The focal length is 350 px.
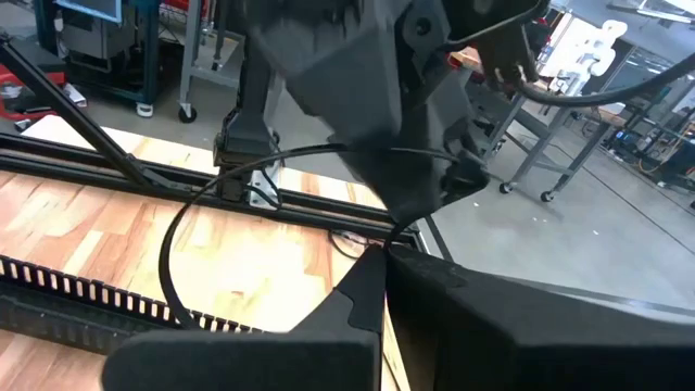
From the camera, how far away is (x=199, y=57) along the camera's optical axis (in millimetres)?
2800

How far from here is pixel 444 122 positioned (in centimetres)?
16.1

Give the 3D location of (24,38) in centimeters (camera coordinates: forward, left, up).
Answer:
(203.2, 188.7, 92.8)

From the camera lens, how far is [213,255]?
52.9cm

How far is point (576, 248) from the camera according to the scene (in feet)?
9.75

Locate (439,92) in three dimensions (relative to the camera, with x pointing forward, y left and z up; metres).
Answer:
(0.149, -0.038, 0.045)

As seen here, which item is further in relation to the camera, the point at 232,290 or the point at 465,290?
the point at 232,290

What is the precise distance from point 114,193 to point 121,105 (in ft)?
7.28

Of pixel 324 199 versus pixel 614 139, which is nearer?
pixel 324 199

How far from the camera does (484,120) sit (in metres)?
3.50

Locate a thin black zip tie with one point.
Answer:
[165,264]

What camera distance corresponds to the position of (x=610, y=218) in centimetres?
382.8

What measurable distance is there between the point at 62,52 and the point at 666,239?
5.74 metres

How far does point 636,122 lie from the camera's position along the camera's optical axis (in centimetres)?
575.5

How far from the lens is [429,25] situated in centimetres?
15.6

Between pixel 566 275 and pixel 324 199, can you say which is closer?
pixel 324 199

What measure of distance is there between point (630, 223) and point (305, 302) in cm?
468.5

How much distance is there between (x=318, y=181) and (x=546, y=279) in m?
2.26
